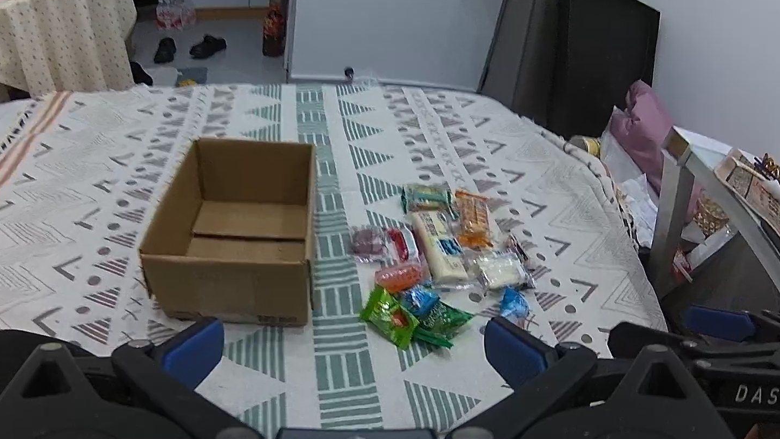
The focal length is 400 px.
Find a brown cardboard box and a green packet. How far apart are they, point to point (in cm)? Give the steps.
Brown cardboard box: at (226, 246), depth ~ 46.3 cm
Green packet: at (383, 310), depth ~ 39.5 cm
Offset in the image plane ~ 19.0 cm
Depth offset = 46.3 - 39.5 = 6.8 cm
Total distance = sqrt(offset in the image plane**2 + depth offset**2) = sqrt(19.0**2 + 6.8**2) = 20.2 cm
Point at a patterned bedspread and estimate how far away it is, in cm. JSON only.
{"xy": [34, 249], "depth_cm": 41.4}
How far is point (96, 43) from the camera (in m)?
0.848
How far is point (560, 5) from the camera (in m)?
0.735
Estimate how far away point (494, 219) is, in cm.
56.6
